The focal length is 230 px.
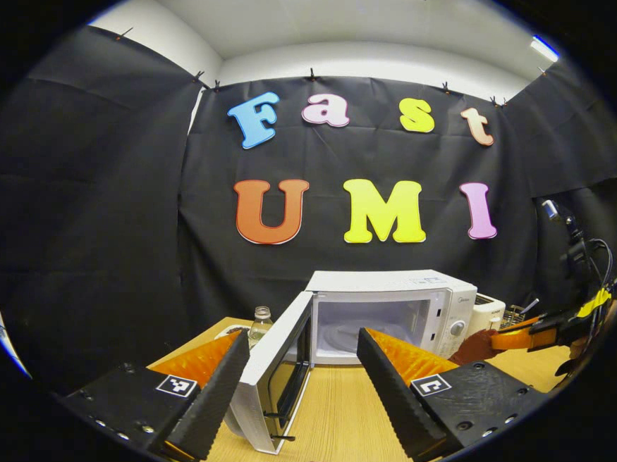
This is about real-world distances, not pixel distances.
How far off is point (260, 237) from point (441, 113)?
112.2 cm

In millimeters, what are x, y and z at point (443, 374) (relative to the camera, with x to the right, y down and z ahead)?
(58, 70, 65)

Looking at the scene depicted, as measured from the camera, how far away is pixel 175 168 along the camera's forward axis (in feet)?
2.602

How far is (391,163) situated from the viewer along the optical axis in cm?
87.9

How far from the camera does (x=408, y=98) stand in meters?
0.875

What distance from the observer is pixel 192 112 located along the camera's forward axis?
86.4 centimetres

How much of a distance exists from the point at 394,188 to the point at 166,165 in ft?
3.088

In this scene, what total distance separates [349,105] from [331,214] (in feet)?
1.989

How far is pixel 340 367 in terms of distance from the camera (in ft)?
1.471

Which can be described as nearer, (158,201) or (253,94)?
(158,201)

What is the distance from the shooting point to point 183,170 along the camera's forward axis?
2.789 ft

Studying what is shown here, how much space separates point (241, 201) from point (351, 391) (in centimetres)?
81.9

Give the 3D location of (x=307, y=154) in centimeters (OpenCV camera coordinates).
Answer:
(-0.6, -36.7, 90.4)

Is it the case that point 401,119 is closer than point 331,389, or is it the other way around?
point 331,389

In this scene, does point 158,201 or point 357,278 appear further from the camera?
point 158,201

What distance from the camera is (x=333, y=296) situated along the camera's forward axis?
0.428m

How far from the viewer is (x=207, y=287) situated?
2.807 feet
